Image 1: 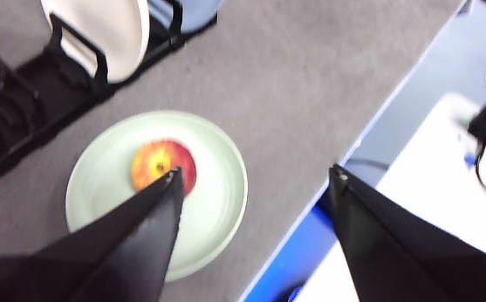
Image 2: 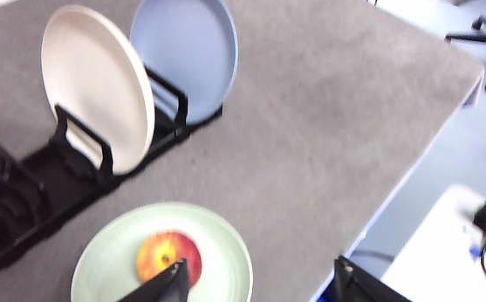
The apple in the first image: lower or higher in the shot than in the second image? higher
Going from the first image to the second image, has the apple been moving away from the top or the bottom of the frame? the top
